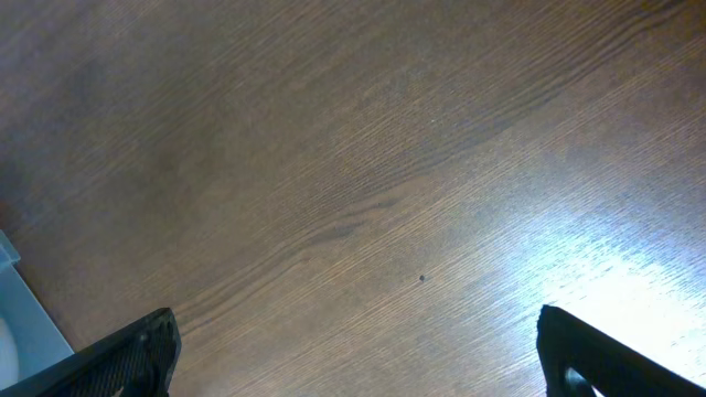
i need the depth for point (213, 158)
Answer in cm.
Somewhere near 33.4 cm.

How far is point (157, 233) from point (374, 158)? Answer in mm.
220 mm or so.

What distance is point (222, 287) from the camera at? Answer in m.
Close to 0.340 m.

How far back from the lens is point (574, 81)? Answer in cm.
Depth: 30.8 cm.

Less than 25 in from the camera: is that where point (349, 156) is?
yes

